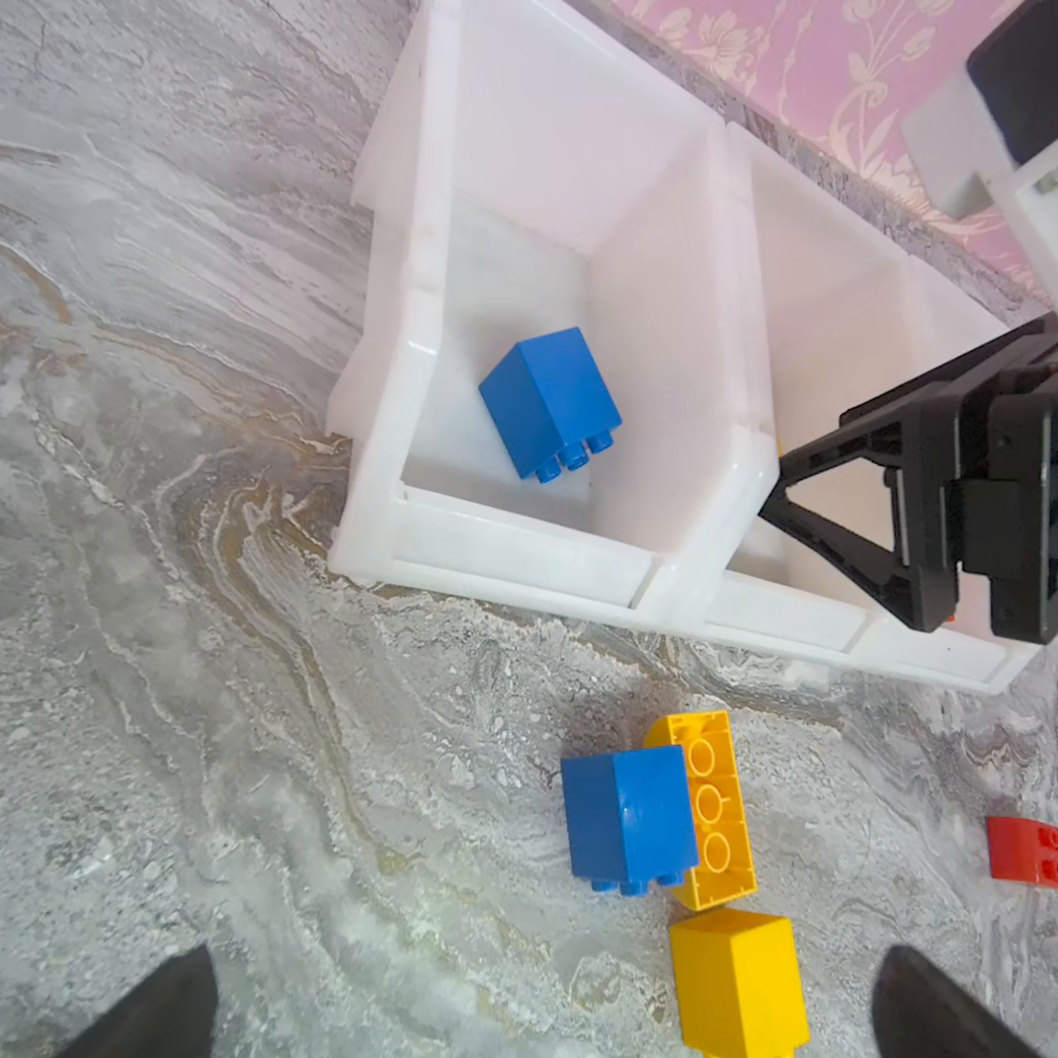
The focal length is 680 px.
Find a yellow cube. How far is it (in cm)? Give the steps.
Pixel: (737, 976)
Endpoints: (680, 1003), (799, 983)
Apparent size = sqrt((799 - 680)**2 + (1003 - 983)**2) = 121 px
Real size ~ 4.3 cm
Depth = focal length * real size / apparent size = 680 * 4.3 / 121 = 24.2 cm
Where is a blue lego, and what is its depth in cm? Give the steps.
Pixel: (548, 398)
Endpoints: (498, 428), (602, 380)
Apparent size = sqrt((602 - 498)**2 + (428 - 380)**2) = 115 px
Real size ~ 4.2 cm
Depth = focal length * real size / apparent size = 680 * 4.2 / 115 = 24.8 cm
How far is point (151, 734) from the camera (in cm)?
18.3
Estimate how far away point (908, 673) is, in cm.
32.5
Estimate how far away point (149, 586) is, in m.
0.191
